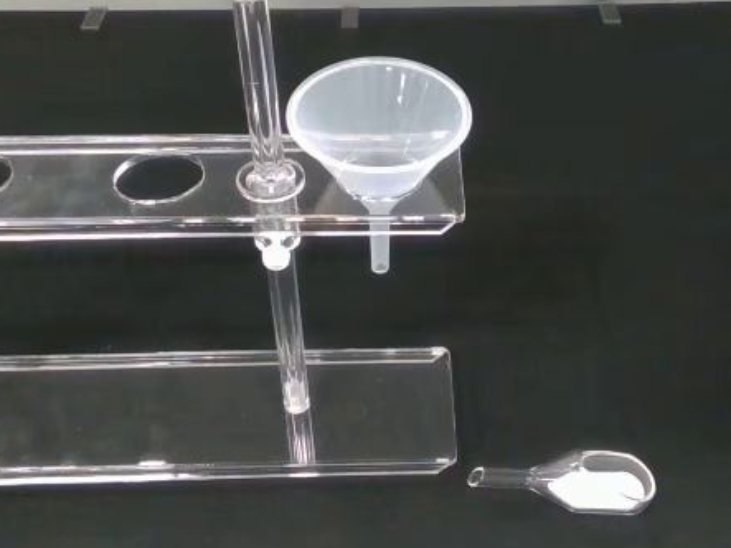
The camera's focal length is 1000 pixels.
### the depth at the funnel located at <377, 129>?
20.5 inches

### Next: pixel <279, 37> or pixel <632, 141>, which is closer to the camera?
Pixel <632, 141>

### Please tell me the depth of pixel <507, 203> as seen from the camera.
31.5 inches

